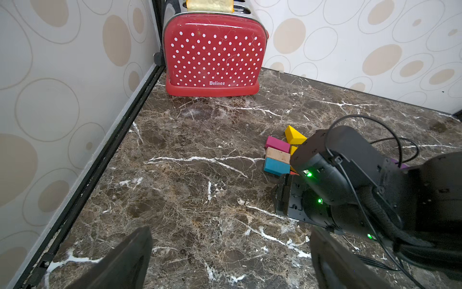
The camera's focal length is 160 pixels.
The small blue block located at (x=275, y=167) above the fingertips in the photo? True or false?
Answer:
True.
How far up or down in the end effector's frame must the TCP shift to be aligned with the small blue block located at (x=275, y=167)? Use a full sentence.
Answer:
In the end effector's frame, the vertical correction needed to align with the small blue block located at (x=275, y=167) is 13.2 cm down.
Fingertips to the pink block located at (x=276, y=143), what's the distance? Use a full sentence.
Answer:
The gap between the jaw tips and the pink block located at (x=276, y=143) is about 35.2 cm.
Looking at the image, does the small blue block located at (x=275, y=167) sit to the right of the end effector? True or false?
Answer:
true
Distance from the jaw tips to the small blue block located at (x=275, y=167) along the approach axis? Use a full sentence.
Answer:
The forward offset of the small blue block located at (x=275, y=167) from the gripper's fingertips along the gripper's pointing direction is 26.0 cm.
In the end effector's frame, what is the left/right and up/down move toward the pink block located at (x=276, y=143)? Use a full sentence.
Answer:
The sideways and vertical offset from the gripper's axis to the pink block located at (x=276, y=143) is 12.5 cm right and 10.1 cm down.
